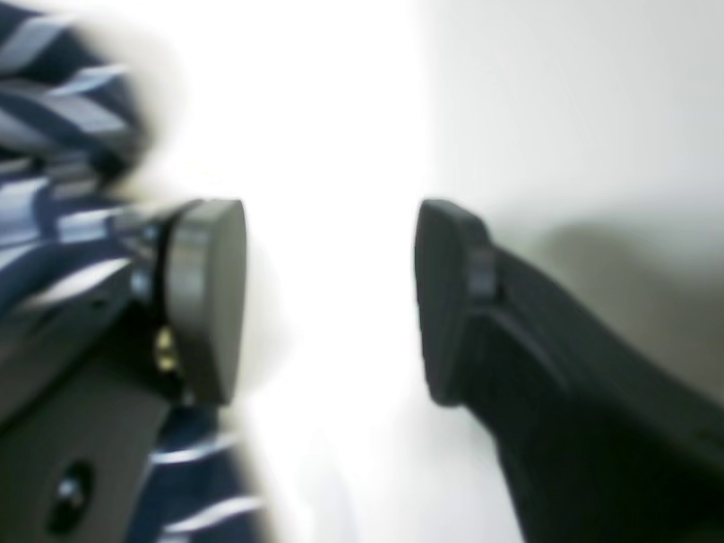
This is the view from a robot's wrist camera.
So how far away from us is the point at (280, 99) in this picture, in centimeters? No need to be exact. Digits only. 23
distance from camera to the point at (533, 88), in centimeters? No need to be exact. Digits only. 22
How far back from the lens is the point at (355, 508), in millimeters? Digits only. 210
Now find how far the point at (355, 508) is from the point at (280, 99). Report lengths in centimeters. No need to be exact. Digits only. 18
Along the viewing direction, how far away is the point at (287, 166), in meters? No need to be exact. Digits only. 0.22
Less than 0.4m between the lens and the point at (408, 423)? yes
